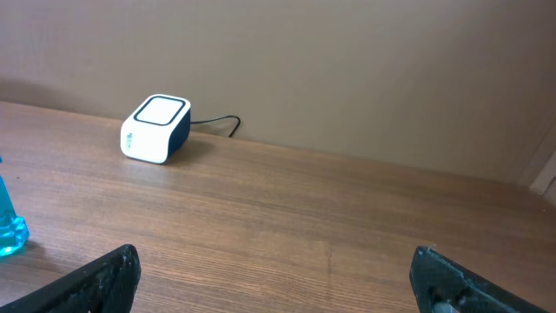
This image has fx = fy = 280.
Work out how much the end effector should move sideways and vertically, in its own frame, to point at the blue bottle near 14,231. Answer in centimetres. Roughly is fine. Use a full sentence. In the gripper's frame, pointing the fingers straight at the blue bottle near 14,231 calls for a shift of 27 centimetres left and 12 centimetres down.
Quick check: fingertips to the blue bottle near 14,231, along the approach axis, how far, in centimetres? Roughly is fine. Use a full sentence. The along-axis distance from the fingertips to the blue bottle near 14,231 works out to 15 centimetres.
